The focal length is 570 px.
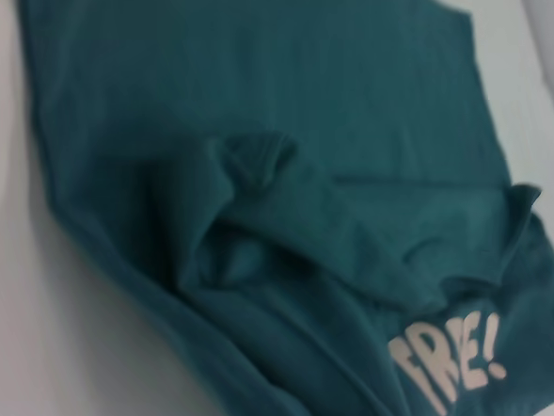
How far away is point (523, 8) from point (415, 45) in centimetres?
50.9

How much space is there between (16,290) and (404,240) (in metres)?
0.266

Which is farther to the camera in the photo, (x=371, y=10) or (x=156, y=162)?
(x=371, y=10)

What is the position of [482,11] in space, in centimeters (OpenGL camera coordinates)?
(26.0, 24.8, -73.4)

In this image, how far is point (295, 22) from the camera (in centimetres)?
37.6

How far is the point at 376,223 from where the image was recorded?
37.6 centimetres

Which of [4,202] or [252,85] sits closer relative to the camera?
[4,202]

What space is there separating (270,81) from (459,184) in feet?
0.800

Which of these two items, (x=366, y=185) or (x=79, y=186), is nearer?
(x=79, y=186)

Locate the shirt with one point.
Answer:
[259, 215]

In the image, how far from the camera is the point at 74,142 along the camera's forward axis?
8.88 inches

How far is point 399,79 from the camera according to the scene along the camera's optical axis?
1.554ft

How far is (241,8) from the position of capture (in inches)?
13.09

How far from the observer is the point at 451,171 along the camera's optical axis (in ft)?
1.653

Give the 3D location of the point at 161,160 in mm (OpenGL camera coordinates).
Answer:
(-52, 21, -255)

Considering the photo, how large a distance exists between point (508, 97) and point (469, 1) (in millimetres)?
125

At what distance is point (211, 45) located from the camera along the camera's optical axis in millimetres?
301

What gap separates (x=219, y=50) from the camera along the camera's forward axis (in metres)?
0.306
